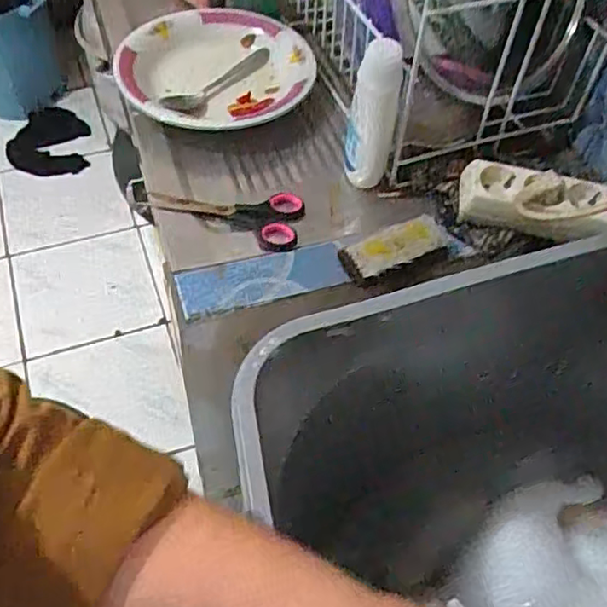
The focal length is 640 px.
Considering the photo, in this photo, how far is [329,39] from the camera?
707 mm

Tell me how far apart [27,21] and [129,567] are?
1906 millimetres

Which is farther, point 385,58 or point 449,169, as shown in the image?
point 449,169

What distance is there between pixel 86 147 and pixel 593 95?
4.522 feet

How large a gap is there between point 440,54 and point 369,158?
0.113 metres

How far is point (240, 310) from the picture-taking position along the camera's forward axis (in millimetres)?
546

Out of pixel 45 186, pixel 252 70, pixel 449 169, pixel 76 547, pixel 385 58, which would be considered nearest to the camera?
pixel 76 547

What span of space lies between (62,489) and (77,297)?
1354mm

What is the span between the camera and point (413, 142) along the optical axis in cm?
61.4

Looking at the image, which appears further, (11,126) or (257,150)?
(11,126)

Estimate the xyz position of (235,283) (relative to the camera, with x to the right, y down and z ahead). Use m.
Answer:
(-0.060, -0.018, 0.564)

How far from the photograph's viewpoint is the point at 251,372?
40.3 cm

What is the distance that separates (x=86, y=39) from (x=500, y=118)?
77.6 centimetres

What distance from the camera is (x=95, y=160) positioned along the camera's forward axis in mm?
1675

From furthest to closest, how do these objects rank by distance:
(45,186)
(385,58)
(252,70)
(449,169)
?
1. (45,186)
2. (252,70)
3. (449,169)
4. (385,58)

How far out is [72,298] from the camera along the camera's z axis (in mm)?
1516

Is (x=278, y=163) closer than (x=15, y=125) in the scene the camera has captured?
Yes

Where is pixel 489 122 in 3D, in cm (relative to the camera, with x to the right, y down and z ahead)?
(18.3, -17.8, 62.8)

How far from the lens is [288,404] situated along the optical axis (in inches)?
17.15

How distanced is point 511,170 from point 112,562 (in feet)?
1.635

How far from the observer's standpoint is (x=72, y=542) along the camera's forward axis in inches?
9.55

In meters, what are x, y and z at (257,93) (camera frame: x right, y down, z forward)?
(-0.050, -0.228, 0.694)

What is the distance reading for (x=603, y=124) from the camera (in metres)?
0.637
